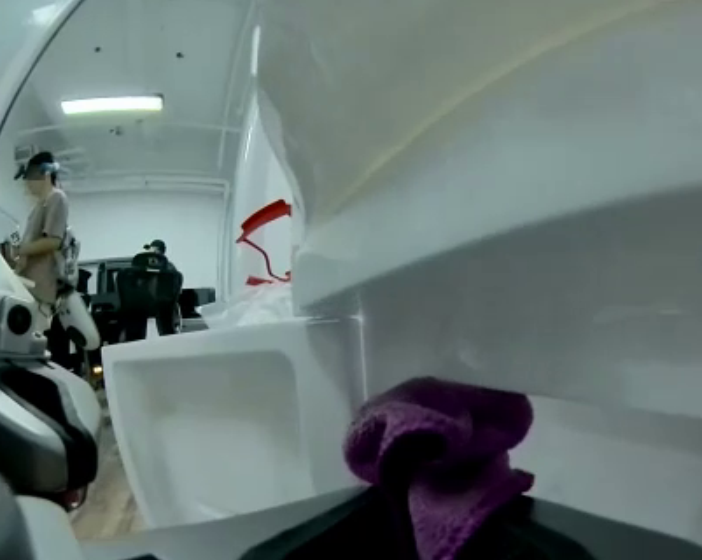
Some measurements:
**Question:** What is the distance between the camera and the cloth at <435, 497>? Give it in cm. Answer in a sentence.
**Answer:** From the lens, the cloth at <435, 497> is about 6.1 cm away.

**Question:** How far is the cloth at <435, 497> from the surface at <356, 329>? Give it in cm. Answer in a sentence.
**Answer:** Going straight from the cloth at <435, 497> to the surface at <356, 329> covers 8.1 cm.

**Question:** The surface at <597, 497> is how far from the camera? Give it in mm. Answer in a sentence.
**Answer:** The z-distance from the camera to the surface at <597, 497> is 102 mm.

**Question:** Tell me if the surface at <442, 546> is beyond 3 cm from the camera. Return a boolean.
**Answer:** True

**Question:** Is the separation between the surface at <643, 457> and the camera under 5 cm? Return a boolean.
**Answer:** False

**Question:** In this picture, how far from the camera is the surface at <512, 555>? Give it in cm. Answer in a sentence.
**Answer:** The camera is separated from the surface at <512, 555> by 3.6 cm.

